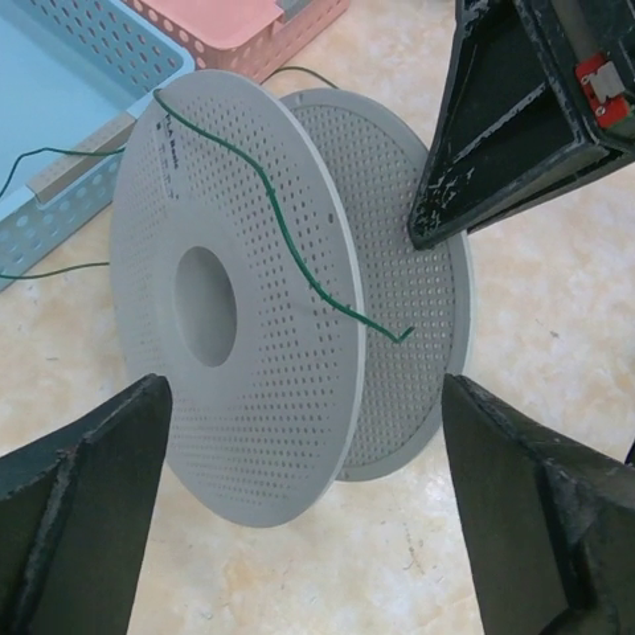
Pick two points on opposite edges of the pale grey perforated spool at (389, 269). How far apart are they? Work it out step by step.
True span ≈ 15.7 cm
Edge pixels: (364, 96), (417, 452)
Span in pixels = √((417 − 364)² + (452 − 96)²) = 360 px
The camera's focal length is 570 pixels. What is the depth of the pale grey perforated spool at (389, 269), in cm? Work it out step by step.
Distance = focal length × true span / span in pixels = 570 × 15.7 / 360 = 24.9 cm
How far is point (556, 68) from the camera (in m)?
0.167
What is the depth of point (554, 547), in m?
0.081
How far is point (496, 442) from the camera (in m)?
0.107
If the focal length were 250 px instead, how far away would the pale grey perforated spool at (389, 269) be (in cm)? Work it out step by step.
Distance = focal length × true span / span in pixels = 250 × 15.7 / 360 = 10.9 cm
